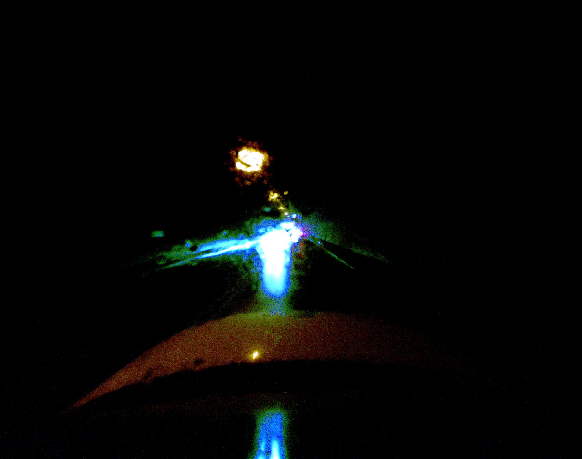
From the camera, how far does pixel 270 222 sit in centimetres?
7195

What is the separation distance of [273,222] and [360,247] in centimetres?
6142

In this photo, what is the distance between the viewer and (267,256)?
1230 centimetres

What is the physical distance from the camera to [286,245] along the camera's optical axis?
94.1ft

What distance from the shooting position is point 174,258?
37.6 ft

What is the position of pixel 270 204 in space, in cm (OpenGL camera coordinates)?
(-344, 328, -3060)

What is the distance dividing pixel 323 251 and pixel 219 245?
29.8ft

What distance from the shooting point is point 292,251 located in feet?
93.8

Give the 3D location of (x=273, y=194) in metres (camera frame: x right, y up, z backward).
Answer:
(-2.09, 3.24, -21.42)

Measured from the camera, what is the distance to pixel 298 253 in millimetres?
28646

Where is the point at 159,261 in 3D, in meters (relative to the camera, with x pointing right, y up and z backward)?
(-6.46, -1.56, -10.38)

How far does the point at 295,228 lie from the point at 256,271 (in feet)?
68.3

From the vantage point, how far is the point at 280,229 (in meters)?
33.5

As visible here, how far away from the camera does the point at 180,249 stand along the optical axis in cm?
1268

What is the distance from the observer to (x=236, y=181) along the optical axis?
15192 mm
